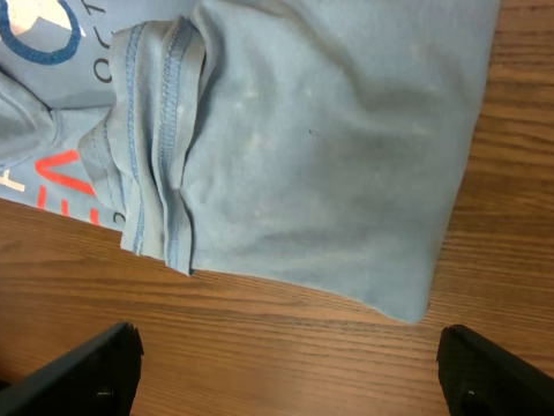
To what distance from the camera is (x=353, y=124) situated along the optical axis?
0.670ft

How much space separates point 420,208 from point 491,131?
54mm

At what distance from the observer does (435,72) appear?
18.2 cm

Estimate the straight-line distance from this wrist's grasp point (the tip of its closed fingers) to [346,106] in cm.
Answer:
14.3

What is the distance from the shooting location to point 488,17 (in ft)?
0.545

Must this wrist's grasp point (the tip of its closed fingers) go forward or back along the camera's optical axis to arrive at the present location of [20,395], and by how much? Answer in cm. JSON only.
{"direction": "back", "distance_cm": 3.5}

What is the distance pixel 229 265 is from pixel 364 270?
0.094 m

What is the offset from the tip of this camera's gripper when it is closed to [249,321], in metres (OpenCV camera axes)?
(-0.023, 0.053, 0.195)

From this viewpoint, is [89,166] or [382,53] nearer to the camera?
[382,53]

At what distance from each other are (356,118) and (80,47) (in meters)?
0.169

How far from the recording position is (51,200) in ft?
0.937

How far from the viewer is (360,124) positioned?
203 millimetres

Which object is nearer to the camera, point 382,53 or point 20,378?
point 382,53

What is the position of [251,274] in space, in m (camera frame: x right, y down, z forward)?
(-0.018, 0.047, 0.269)

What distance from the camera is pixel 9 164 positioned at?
28.2 centimetres

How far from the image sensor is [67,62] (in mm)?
229

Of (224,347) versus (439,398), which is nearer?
(439,398)

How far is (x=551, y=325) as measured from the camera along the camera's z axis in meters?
0.218

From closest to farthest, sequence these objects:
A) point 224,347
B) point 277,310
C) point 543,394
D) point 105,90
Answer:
point 543,394 → point 105,90 → point 277,310 → point 224,347

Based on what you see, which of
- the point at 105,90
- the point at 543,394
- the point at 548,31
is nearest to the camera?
the point at 543,394

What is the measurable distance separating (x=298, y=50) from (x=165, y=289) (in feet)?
0.683

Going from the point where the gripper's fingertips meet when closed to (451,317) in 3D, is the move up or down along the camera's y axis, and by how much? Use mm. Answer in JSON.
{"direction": "down", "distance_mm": 36}

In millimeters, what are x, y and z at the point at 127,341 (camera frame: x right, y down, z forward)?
(-35, 32, 89)

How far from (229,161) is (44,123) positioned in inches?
4.48

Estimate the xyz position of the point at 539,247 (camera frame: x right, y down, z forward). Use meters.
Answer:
(0.146, 0.022, 0.202)

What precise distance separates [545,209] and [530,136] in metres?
0.042

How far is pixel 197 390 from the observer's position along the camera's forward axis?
13.58 inches
